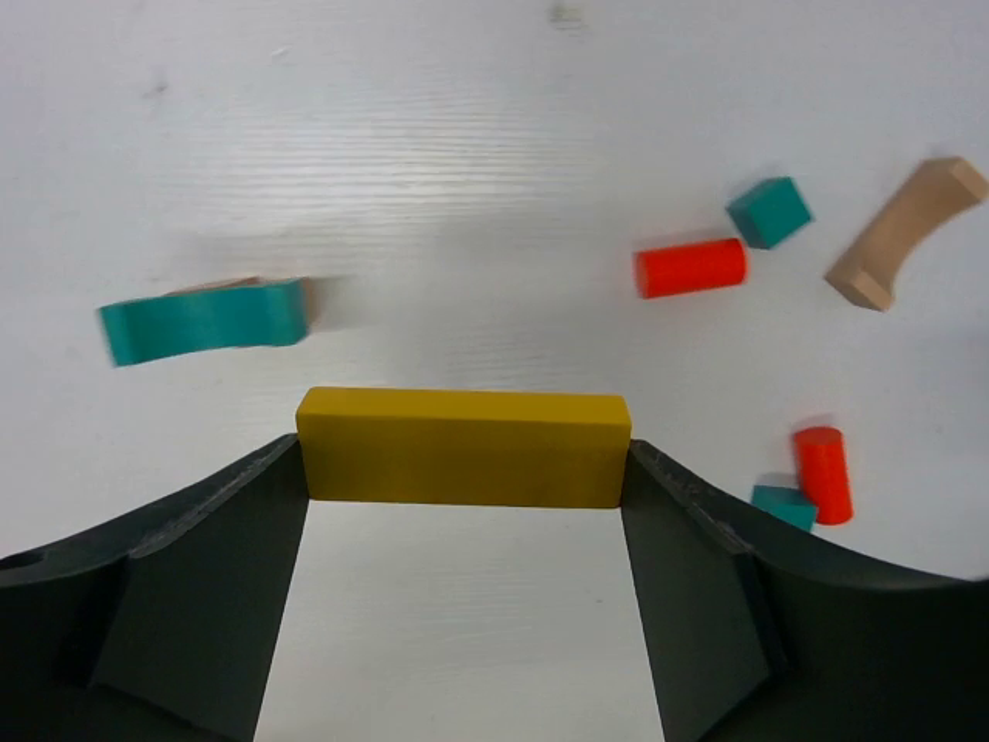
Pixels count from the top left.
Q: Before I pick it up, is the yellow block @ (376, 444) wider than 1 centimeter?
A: yes
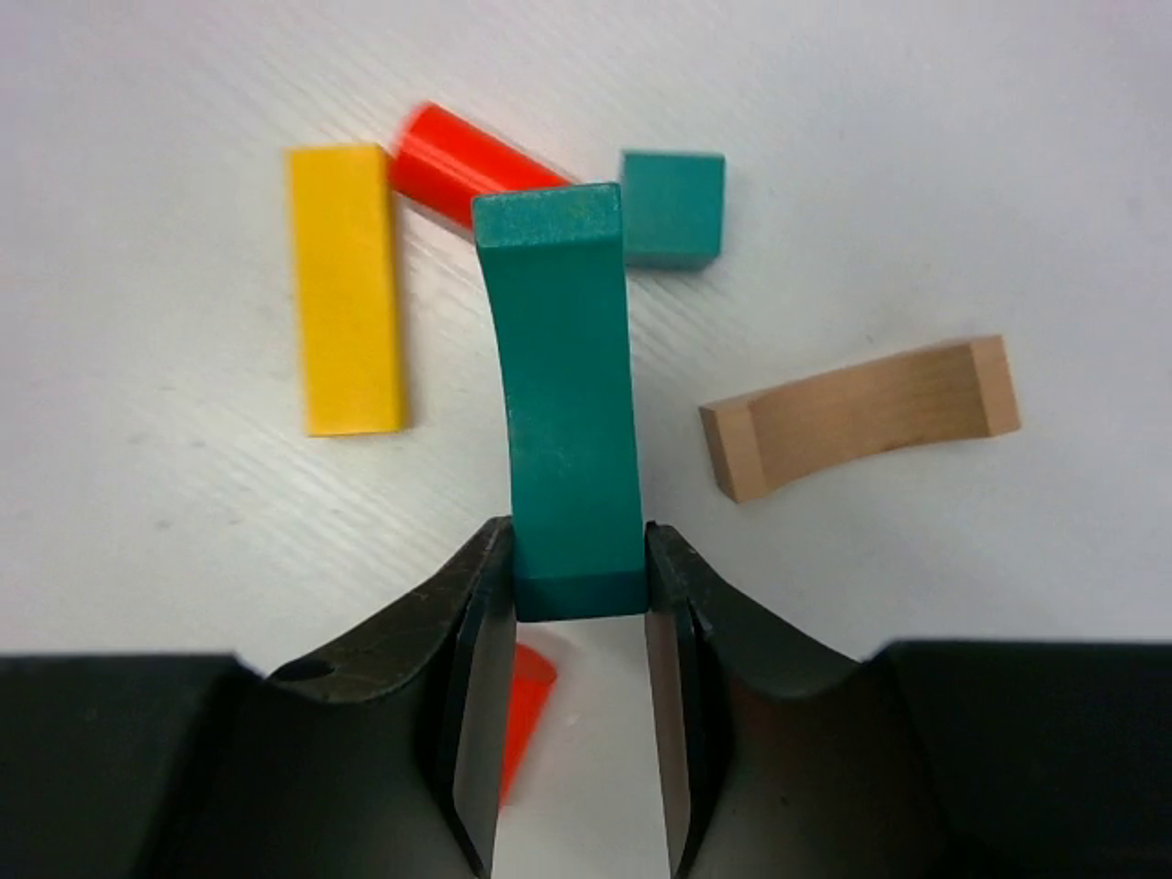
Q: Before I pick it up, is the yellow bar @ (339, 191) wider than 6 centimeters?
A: no
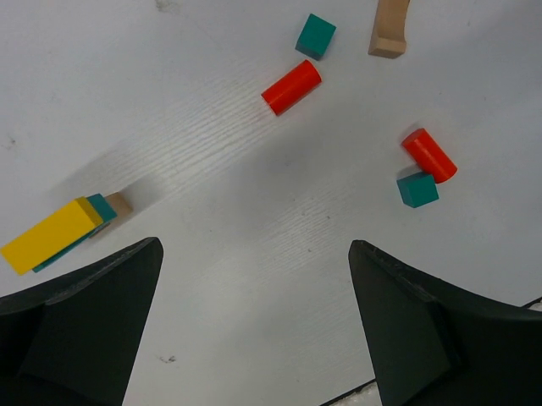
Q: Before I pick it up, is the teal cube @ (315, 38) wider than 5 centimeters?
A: no
